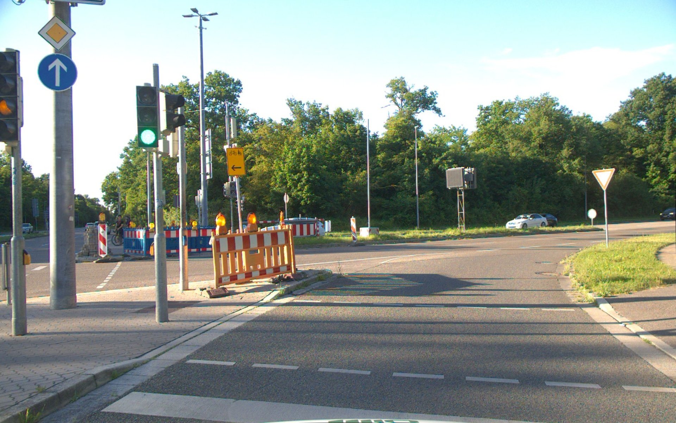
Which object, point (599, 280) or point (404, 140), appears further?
point (404, 140)

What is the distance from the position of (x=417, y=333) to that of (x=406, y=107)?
74.2 meters

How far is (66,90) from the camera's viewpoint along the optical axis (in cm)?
938

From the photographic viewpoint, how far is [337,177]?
60.0 metres

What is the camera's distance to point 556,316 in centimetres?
854

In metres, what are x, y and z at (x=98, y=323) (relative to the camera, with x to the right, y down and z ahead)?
(-3.45, 1.55, 8.00)

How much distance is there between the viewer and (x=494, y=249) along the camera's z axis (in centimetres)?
2311

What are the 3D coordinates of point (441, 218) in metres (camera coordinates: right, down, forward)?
(10.74, 1.12, 62.28)

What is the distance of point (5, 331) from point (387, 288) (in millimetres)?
6576

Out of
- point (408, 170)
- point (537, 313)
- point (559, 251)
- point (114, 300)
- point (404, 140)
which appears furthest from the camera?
point (404, 140)

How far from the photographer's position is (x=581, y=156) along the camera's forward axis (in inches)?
2958

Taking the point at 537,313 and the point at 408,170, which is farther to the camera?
the point at 408,170

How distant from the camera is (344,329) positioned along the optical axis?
764cm

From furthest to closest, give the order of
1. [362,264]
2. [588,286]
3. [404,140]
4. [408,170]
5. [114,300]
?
[404,140], [408,170], [362,264], [588,286], [114,300]

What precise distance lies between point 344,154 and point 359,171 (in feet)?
10.3

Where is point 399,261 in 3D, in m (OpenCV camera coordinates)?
(1.72, 1.56, 17.41)

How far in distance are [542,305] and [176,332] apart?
5852 millimetres

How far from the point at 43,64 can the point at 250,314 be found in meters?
5.21

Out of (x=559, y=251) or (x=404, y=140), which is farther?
(x=404, y=140)

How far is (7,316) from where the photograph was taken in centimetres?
885

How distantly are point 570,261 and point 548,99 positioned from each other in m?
68.1

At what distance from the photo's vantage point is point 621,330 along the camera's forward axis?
7.53 meters

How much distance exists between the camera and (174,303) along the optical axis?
386 inches
